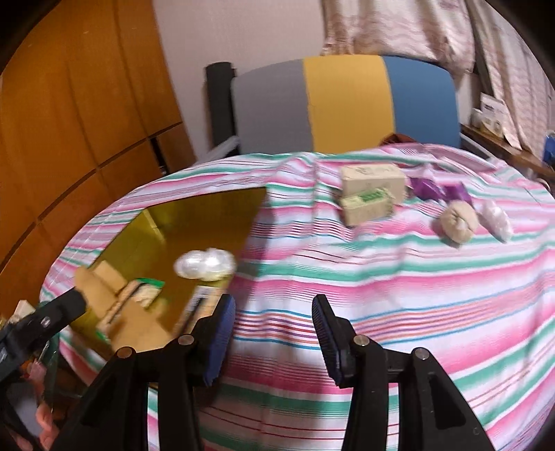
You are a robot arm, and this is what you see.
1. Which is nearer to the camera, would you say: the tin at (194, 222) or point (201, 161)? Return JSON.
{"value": "tin at (194, 222)"}
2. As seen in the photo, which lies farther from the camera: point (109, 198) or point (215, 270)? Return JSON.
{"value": "point (109, 198)"}
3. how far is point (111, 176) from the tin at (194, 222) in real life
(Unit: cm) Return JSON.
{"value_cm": 79.3}
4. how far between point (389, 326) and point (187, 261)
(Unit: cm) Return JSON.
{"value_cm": 21.8}
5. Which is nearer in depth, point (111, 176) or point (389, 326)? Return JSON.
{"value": "point (389, 326)"}
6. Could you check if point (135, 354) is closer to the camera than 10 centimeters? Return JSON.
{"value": true}
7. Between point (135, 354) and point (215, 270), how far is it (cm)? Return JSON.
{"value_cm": 16.5}
